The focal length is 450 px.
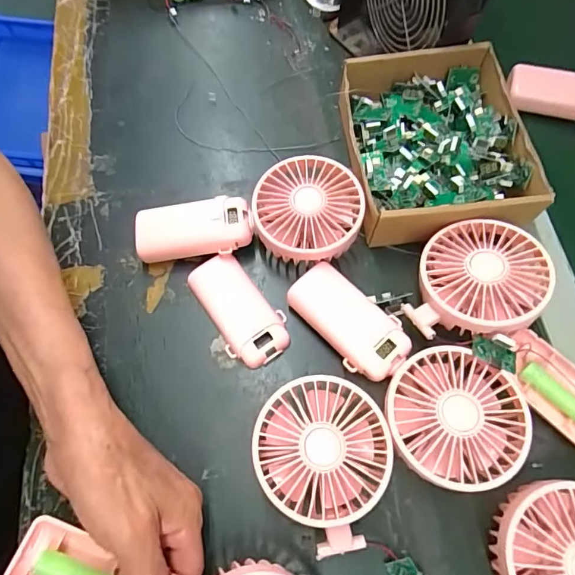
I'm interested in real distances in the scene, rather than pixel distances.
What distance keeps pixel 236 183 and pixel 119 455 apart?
0.249 m

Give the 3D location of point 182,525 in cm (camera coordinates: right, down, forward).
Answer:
(-6.0, 13.5, 26.2)

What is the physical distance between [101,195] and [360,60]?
0.864ft

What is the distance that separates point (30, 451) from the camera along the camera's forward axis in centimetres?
32.9

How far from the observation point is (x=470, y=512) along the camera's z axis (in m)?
0.328

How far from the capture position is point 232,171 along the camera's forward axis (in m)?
0.410

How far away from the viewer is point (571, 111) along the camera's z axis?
16.74 inches

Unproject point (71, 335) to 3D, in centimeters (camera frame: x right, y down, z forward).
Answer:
(-13.4, 3.0, 27.4)

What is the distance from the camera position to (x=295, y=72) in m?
0.452

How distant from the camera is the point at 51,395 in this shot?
257 mm

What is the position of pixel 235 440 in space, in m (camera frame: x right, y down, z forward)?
(-0.038, 0.112, 0.336)

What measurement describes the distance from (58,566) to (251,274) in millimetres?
229

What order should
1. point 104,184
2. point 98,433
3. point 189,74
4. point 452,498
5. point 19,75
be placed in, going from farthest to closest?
1. point 19,75
2. point 189,74
3. point 104,184
4. point 452,498
5. point 98,433

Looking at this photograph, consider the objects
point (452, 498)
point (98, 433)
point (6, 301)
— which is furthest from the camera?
point (452, 498)

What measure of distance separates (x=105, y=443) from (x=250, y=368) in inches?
5.10

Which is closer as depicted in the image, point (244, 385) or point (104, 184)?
point (244, 385)

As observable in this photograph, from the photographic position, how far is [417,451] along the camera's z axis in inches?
11.75

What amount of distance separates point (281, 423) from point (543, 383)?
0.194 metres

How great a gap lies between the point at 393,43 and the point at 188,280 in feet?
0.997

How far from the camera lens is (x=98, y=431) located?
9.76 inches

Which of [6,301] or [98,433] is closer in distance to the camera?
[98,433]

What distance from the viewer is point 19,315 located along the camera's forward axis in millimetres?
276
